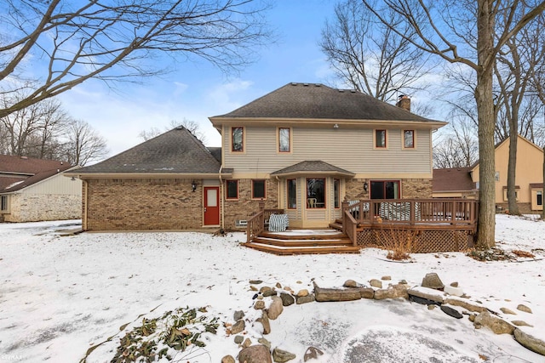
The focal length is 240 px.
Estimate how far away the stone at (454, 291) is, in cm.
424.0
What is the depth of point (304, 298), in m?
4.209
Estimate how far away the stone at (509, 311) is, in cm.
365.0
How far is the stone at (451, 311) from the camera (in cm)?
377.6
